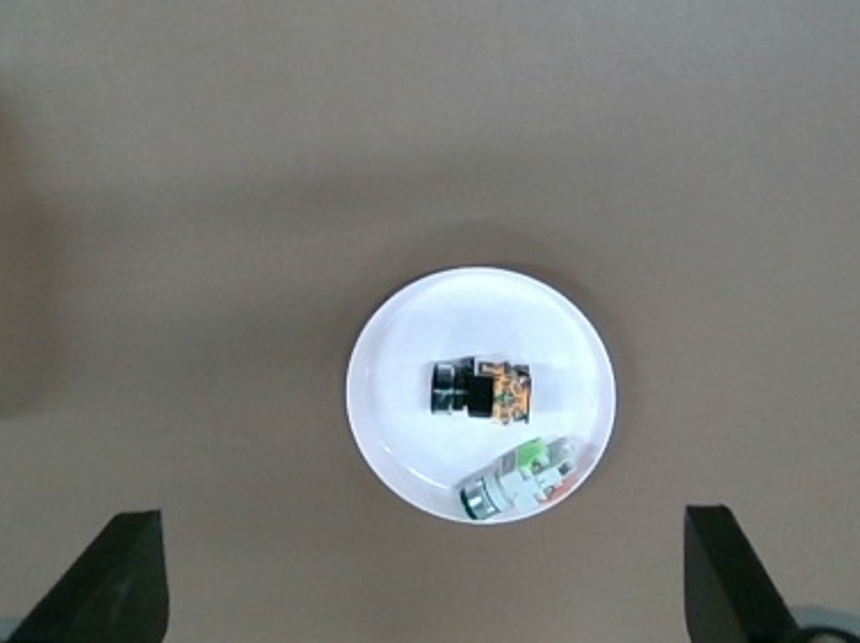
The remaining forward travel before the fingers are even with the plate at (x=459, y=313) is 439mm.
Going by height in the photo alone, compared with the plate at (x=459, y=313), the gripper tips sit lower.
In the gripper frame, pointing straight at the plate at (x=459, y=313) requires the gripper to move down.
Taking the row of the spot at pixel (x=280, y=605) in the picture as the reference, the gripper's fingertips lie above it.
